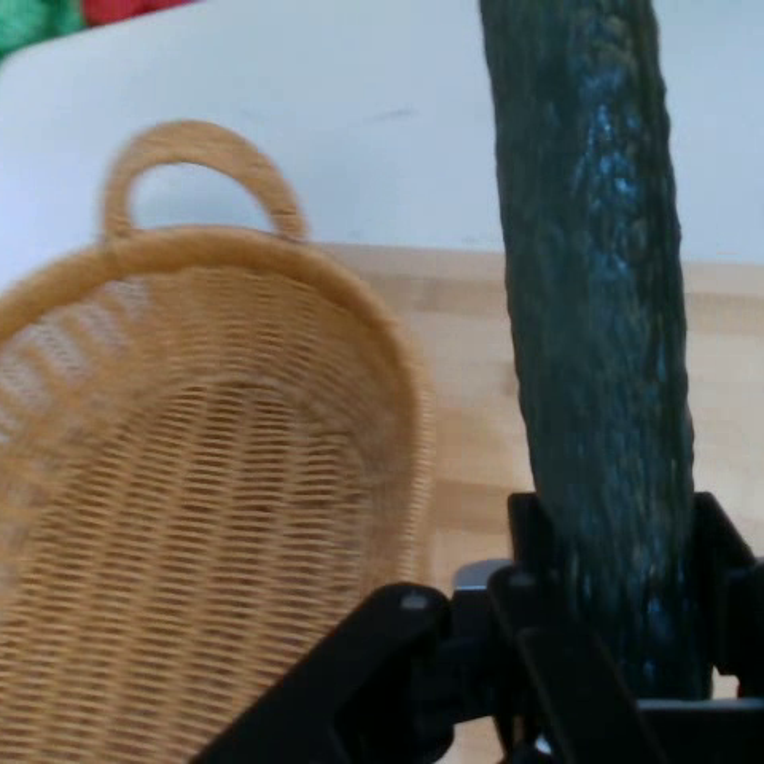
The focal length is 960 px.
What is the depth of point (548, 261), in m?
0.152
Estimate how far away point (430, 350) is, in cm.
49.2
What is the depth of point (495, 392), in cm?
47.1
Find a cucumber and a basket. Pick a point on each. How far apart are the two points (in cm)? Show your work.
Cucumber: at (597, 320), depth ≈ 15.0 cm
Basket: at (152, 524), depth ≈ 47.7 cm
Offset across the image ≈ 18.4 cm
Depth offset = 47.7 − 15.0 = 32.7 cm
Straight-line distance = √(offset across the image² + depth offset²) = √(18.4² + 32.7²) = 37.5 cm
